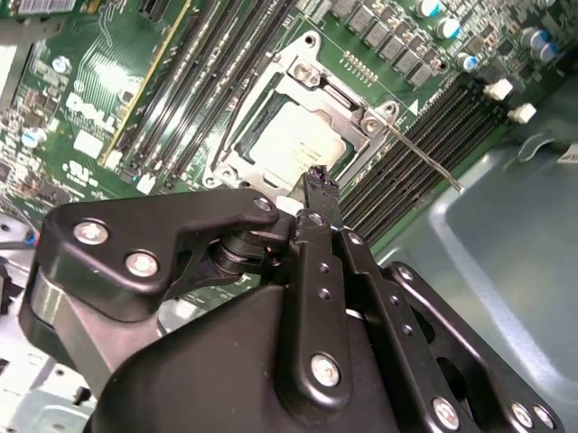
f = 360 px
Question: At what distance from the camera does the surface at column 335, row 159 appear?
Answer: Approximately 198 millimetres

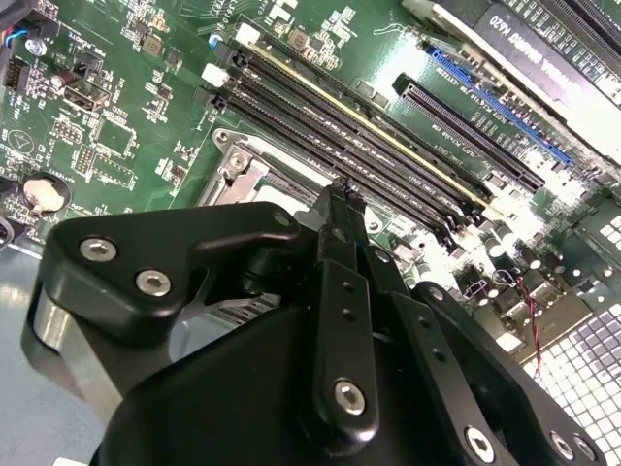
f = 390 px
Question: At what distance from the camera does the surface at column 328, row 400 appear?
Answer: Approximately 61 millimetres

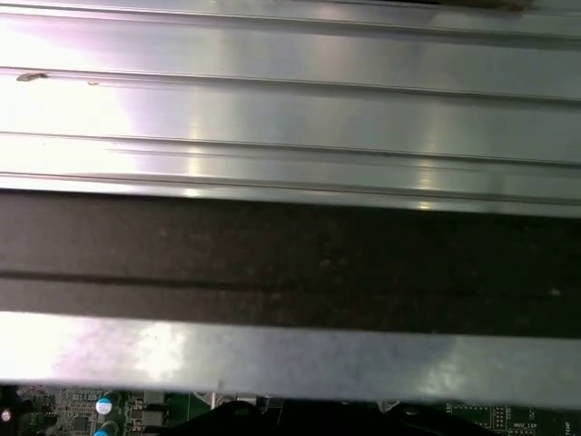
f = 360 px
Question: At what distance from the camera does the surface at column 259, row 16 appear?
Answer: Approximately 219 millimetres

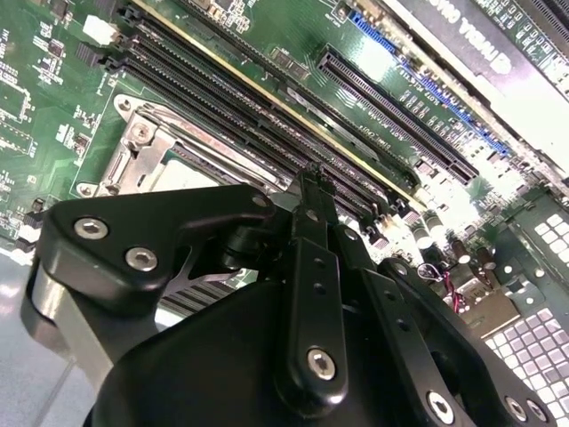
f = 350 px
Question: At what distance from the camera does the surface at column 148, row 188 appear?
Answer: Approximately 173 millimetres

